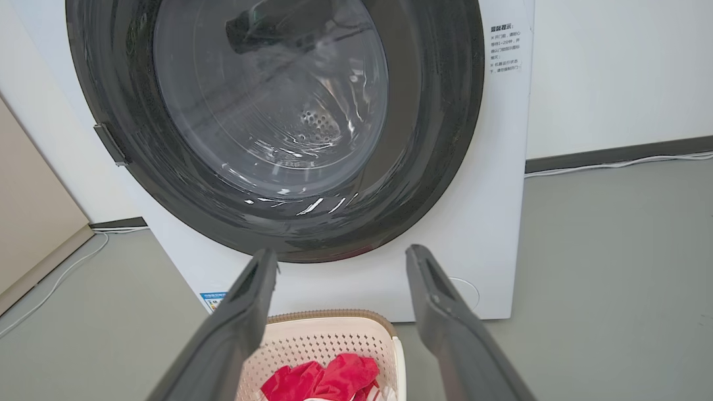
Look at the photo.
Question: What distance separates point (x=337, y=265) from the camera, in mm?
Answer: about 543 millimeters

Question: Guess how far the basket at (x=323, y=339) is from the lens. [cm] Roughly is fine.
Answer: about 52 centimeters

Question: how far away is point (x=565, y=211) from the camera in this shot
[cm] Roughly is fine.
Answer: about 83 centimeters

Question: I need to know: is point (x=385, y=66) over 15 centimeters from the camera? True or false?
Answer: true

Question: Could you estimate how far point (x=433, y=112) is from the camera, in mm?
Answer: about 371 millimeters

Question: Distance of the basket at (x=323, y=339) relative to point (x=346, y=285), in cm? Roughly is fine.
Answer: about 10 centimeters

